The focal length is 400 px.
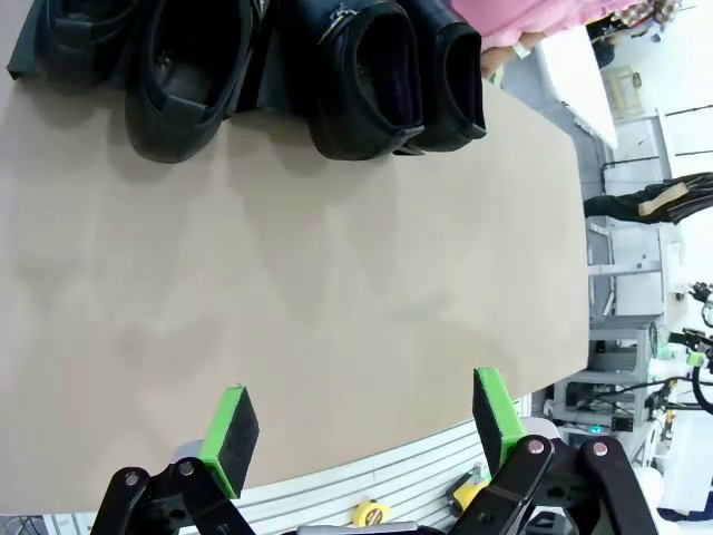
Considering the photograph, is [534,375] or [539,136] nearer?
[534,375]

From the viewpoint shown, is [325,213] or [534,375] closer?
[325,213]

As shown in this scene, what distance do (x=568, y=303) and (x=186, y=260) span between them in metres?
0.800

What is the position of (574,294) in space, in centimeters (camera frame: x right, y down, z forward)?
(50.1, 4.9, 85.7)

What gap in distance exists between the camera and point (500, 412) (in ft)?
0.366

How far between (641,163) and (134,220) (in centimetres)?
471.7

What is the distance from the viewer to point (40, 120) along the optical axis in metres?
0.262

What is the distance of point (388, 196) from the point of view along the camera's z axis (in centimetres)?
50.9

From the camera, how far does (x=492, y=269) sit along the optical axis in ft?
2.109

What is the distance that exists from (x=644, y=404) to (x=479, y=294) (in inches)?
86.12

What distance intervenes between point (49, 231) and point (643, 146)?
15.929 feet

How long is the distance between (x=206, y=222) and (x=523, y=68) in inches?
114.91

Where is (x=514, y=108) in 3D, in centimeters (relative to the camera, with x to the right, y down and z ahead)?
(31.4, -33.6, 73.9)

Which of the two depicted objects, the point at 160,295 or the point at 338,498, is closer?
the point at 160,295

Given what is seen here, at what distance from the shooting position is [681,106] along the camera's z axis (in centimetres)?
313.5

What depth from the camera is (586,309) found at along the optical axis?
2.962 ft

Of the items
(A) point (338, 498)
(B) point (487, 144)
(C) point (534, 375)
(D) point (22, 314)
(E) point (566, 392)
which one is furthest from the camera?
(E) point (566, 392)

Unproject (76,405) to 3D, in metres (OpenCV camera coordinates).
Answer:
(-0.245, 0.113, 0.276)

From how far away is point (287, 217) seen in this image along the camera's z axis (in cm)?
42.0

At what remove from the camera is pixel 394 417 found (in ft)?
1.628

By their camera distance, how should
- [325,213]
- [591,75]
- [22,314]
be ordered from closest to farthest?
1. [22,314]
2. [325,213]
3. [591,75]

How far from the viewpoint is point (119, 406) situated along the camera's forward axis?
0.301m

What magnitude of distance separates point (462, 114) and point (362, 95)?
0.114 m
